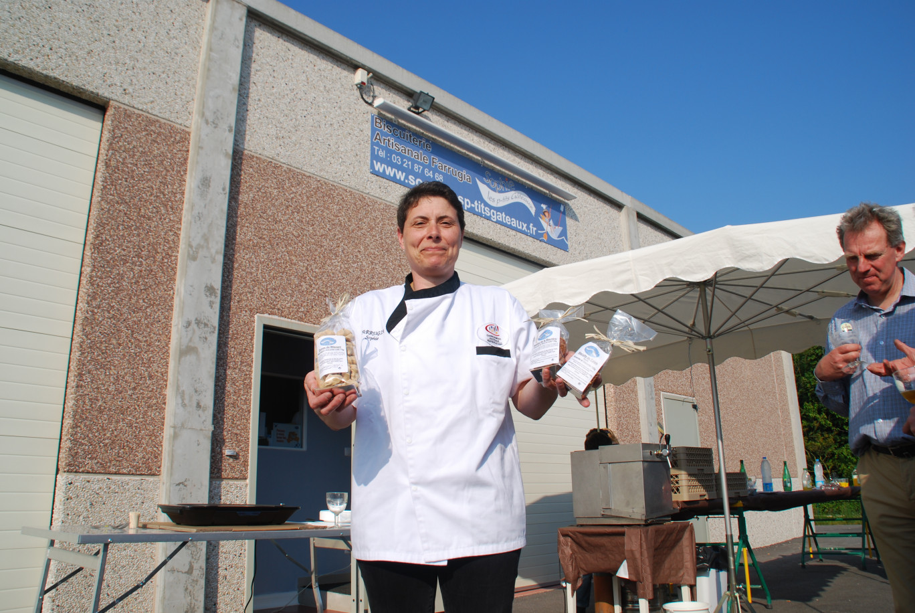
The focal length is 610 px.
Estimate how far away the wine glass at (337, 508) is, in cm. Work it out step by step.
Edges: (337, 492), (336, 526)
Real size ≈ 23.1 cm
Size in the image = √((337 - 336)² + (526 - 492)²) = 34 px
Distance from the camera = focal length × real size / size in the image = 610 × 23.1 / 34 = 414.4 cm
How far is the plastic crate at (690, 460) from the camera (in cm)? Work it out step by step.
Edges: (670, 459), (713, 459)
Real size ≈ 38.7 cm
Size in the image = 713 - 670 = 43 px
Distance from the camera = focal length × real size / size in the image = 610 × 38.7 / 43 = 549.0 cm
